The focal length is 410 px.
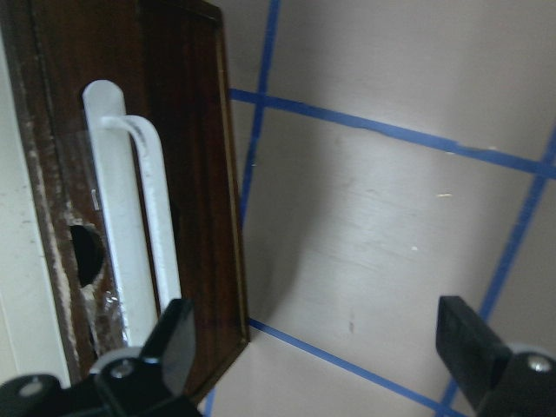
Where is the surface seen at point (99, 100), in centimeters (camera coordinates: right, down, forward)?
(-10.7, -6.2, 23.3)

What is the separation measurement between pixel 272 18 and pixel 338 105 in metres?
0.094

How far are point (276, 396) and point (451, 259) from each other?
253 millimetres

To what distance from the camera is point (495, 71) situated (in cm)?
29.6

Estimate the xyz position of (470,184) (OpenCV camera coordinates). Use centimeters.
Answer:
(14.7, -1.8, 32.2)

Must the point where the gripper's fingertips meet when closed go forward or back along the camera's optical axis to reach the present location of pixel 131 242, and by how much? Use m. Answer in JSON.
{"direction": "forward", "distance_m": 0.103}

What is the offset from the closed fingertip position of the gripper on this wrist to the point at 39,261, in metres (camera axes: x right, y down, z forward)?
(-0.143, -0.009, 0.057)

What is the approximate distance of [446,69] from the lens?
308mm

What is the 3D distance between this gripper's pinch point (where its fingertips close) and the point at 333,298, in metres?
0.245

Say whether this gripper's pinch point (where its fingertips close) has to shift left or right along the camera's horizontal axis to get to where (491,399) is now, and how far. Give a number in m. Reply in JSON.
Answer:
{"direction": "right", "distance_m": 0.029}

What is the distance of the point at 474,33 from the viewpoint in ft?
0.968

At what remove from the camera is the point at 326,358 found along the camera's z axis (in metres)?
0.417

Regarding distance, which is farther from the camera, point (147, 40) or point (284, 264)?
point (284, 264)

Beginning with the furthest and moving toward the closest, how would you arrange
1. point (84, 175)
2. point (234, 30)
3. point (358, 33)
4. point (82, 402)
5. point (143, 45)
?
point (234, 30)
point (358, 33)
point (143, 45)
point (84, 175)
point (82, 402)

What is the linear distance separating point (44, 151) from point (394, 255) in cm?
27.8

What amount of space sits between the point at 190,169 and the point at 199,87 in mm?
68

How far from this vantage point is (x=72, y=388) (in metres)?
0.099

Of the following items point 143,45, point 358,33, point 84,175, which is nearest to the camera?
point 84,175

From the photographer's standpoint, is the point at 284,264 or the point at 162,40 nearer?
the point at 162,40

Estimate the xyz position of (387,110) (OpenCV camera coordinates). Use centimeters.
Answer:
(8.4, -7.9, 33.2)

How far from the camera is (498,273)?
0.331 meters

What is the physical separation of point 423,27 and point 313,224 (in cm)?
18.8

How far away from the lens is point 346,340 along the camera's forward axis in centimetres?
40.3

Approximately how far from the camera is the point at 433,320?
0.363 metres

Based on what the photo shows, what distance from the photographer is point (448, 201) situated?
33.2 centimetres

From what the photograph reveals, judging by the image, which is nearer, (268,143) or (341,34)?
(341,34)

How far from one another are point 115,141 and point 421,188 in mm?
236
